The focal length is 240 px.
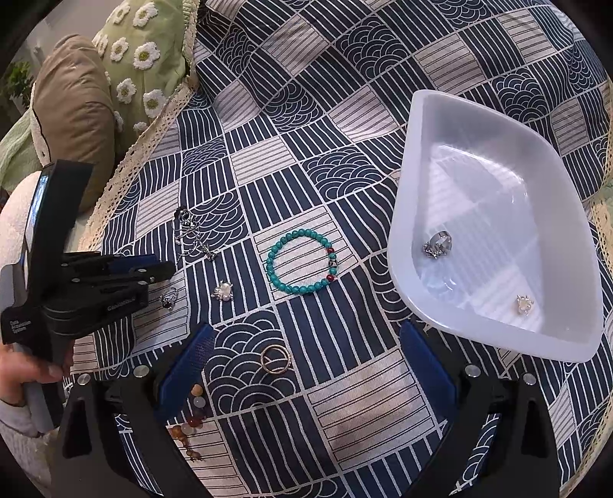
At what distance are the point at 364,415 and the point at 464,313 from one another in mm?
97

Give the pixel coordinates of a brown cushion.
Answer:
[73, 107]

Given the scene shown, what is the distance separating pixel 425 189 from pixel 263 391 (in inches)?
9.31

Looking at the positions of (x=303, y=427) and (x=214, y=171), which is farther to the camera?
(x=214, y=171)

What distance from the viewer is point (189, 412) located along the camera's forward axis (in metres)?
0.144

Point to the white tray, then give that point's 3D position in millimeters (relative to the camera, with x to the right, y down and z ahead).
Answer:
(406, 215), at (59, -23, 127)

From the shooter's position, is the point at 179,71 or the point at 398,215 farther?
the point at 179,71

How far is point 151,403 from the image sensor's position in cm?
5.2

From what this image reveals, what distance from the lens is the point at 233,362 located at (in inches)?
6.38

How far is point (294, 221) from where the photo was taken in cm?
21.7

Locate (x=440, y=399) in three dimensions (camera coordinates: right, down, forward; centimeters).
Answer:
(4.9, 5.2, 6.3)

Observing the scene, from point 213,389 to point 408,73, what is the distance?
389mm

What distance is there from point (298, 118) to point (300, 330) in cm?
28.7

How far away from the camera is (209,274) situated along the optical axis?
203 mm

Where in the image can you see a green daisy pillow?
[146,54]

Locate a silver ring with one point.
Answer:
(438, 244)

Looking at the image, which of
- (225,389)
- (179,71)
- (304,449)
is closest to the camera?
(304,449)

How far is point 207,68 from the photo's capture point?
0.884ft

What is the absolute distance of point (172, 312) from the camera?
187 millimetres

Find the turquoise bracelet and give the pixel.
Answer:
(303,261)

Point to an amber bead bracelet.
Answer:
(192,421)

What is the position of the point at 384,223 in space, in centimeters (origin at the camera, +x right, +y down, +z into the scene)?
(7.0, -2.8, 20.1)

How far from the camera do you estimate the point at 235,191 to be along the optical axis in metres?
0.250
